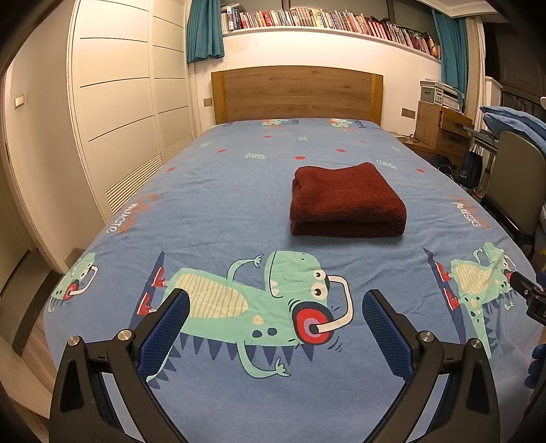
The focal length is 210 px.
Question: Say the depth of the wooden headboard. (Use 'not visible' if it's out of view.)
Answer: roughly 1.598 meters

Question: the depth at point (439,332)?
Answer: roughly 0.181 meters

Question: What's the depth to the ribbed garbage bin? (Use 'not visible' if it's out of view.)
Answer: not visible

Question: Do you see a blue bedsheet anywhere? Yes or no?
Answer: yes

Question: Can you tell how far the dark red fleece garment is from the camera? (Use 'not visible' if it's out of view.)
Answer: roughly 0.361 meters

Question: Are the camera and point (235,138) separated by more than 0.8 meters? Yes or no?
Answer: yes

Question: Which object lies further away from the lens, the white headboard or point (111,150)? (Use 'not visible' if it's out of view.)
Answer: not visible

